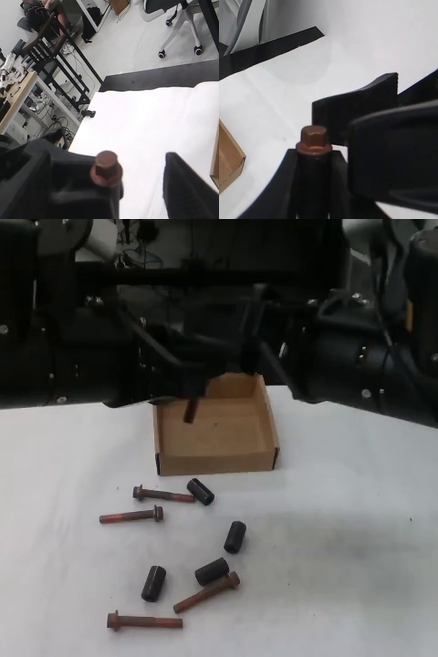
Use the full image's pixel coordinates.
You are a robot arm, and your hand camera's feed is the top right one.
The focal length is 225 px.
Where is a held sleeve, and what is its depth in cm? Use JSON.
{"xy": [312, 196], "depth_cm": 10.2}
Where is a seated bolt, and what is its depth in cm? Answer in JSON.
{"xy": [312, 137], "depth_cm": 10.2}
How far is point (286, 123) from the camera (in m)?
0.451
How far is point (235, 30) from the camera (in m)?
0.502
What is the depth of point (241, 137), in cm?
39.6
